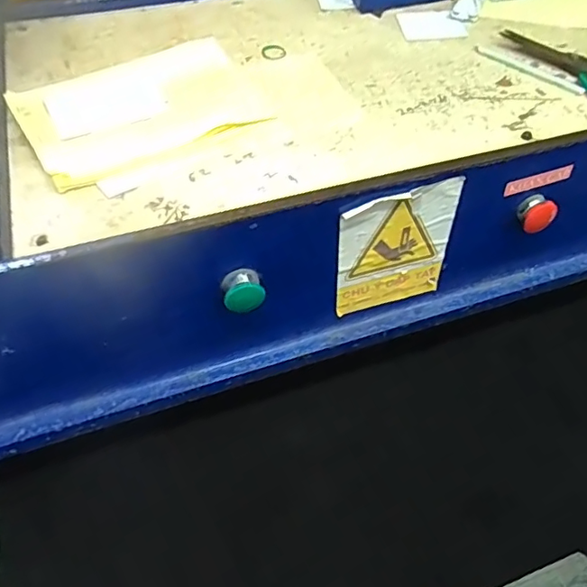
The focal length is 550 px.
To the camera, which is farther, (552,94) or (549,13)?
(549,13)

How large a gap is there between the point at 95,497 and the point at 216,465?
0.458 feet

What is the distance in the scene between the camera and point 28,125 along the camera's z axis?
1.880 ft

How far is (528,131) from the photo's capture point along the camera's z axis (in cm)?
56.1

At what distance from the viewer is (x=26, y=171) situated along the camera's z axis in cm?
53.4

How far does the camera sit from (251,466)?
0.655 m

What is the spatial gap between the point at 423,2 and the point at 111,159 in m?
0.478

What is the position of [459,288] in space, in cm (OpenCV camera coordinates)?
(20.6, -0.5, 65.6)

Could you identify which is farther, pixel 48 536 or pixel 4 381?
pixel 48 536

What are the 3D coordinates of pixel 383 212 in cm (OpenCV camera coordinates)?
(8.8, -7.7, 52.2)

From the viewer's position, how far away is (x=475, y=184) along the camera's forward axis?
20.88 inches

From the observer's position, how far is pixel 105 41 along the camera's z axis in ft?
2.279

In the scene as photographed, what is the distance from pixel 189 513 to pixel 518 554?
0.378 meters

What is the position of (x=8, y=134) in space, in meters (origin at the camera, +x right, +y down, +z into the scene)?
(-0.270, -0.151, 0.571)

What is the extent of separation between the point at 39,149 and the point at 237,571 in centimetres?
47.4

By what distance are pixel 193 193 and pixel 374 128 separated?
0.201 m

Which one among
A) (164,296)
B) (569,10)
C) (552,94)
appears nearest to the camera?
(164,296)

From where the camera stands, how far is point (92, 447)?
0.682 metres

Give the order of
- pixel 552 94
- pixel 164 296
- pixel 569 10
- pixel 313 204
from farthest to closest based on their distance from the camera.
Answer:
1. pixel 569 10
2. pixel 552 94
3. pixel 164 296
4. pixel 313 204

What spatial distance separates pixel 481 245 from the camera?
0.616 meters

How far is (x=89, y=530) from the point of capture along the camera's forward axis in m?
0.624

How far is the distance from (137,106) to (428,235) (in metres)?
0.324

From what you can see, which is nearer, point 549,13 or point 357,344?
point 357,344
